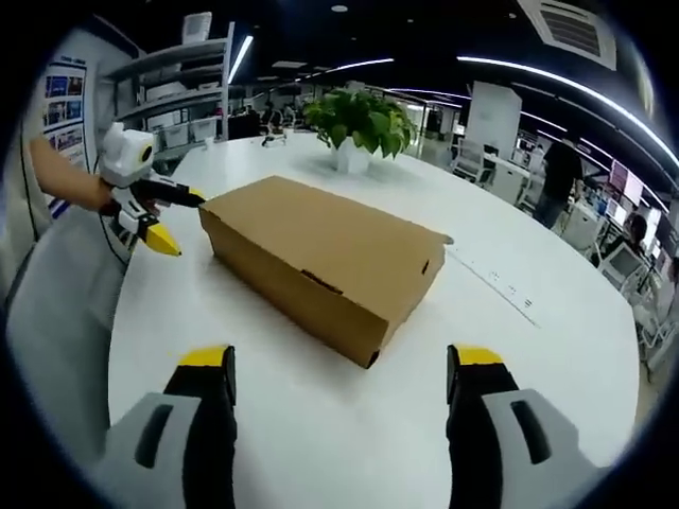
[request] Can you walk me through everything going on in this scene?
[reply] A closed brown cardboard box sits on a white table, with yellow-tipped gripper fingers at the bottom of the view and another yellow-tipped gripper near the box on the left. A leafy green plant in a white pot stands farther back on the table. Behind it is an open office with desks, chairs, a few people and long strip lights on a dark ceiling.
[request] what is distance between point <173, 185> and point <280, 386>
Report lengths in centimeters. Reply in plain English.
[reply] Best guess: 31.9 cm.
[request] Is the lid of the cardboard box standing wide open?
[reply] No, the box's lid is down.
[request] What's the as-the-crow-flies distance from the plant @ <357, 127> to point <274, 409> in centimeters? Reply in plain English.
[reply] Just about 68.0 cm.
[request] Which is the more distant of point <315, 297> and the plant @ <357, 127>? Reply in plain English.
[reply] The more distant is the plant @ <357, 127>.
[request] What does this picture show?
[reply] It shows a gripper's view of a brown cardboard box on a white table in an office, with a second gripper at the left and a potted plant behind.
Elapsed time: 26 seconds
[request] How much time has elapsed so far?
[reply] 26 seconds have elapsed.
